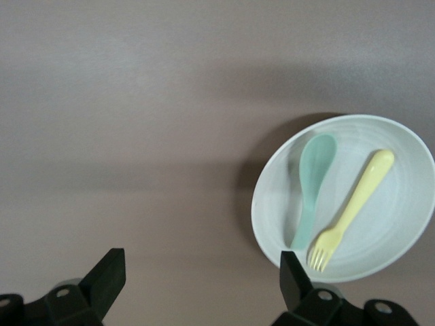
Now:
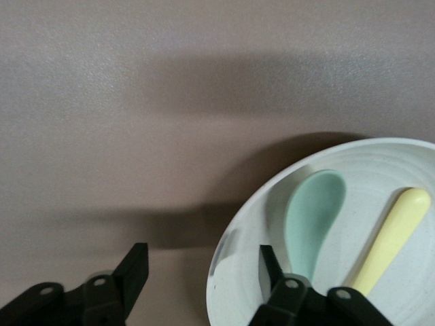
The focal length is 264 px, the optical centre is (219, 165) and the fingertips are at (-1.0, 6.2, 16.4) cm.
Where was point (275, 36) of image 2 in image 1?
[298, 55]
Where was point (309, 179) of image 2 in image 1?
[313, 139]
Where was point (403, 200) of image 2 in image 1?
[376, 157]
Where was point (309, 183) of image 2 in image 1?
[313, 141]
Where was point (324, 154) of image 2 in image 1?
[323, 123]
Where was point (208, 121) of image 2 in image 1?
[251, 106]
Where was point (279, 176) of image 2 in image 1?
[294, 137]
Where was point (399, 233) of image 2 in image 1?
[374, 179]
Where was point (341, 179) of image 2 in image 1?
[334, 140]
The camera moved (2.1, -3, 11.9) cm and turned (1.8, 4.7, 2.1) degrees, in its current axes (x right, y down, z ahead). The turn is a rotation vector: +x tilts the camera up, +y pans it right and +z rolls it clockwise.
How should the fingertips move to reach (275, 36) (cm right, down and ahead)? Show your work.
In image 1: (298, 55)
Lens distortion: small
Without the rotation = (298, 55) rotated by (-1.8, -4.7, -2.1) degrees = (270, 64)
Parallax in y = 64 − 36 = 28 px
Pixels from centre = 64 − 165 = -101 px
Depth = (focal length × move down − pixels from centre × move ahead) / parallax = (264 × (-3) − (-101) × 11.9) / 28 = (-792 − (-1201.9)) / 28 = 409.9 / 28 = 14.6 cm
Right of the camera = (x − centre x) × depth / focal length = (275 − 219) × 14.6 / 264 = 3.1 cm
Down from the camera = (y − centre y) × depth / focal length = (36 − 165) × 14.6 / 264 = -7.1 cm
Offset = (right, down, depth) − fingertips = (3.1, -7.1, 14.6) − (-1.0, 6.2, 16.4) = (4.1, -13.3, -1.8) cm
Is that point where the fingertips would close? no
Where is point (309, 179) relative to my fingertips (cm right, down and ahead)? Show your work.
In image 1: (313, 139)
Lens distortion: small
Without the rotation = (313, 139) rotated by (-1.8, -4.7, -2.1) degrees = (288, 145)
Parallax in y = 145 − 179 = -34 px
Pixels from centre = 145 − 165 = -20 px
Depth = (focal length × move down − pixels from centre × move ahead) / parallax = (264 × (-3) − (-20) × 11.9) / (-34) = (-792 − (-238)) / (-34) = -554 / (-34) = 16.3 cm
Right of the camera = (x − centre x) × depth / focal length = (309 − 219) × 16.3 / 264 = 5.6 cm
Down from the camera = (y − centre y) × depth / focal length = (179 − 165) × 16.3 / 264 = 0.9 cm
Offset = (right, down, depth) − fingertips = (5.6, 0.9, 16.3) − (-1.0, 6.2, 16.4) = (6.6, -5.3, -0.1) cm
Is that point where the fingertips would close? no
